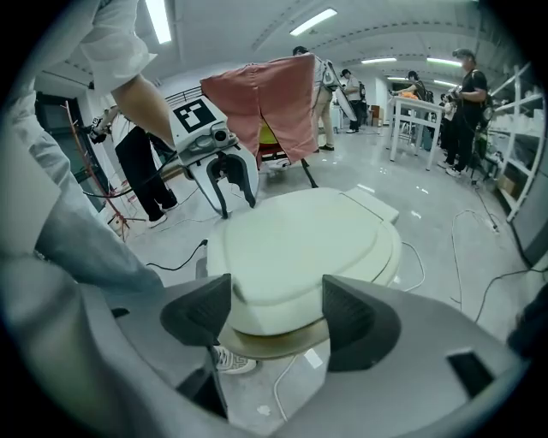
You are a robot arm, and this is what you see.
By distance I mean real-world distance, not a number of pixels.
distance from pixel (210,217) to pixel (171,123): 92.1 cm
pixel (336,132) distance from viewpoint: 297.5 cm
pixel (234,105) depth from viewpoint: 56.7 cm
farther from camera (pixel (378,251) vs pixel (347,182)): Pixel (347,182)
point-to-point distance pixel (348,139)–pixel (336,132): 97.9 cm
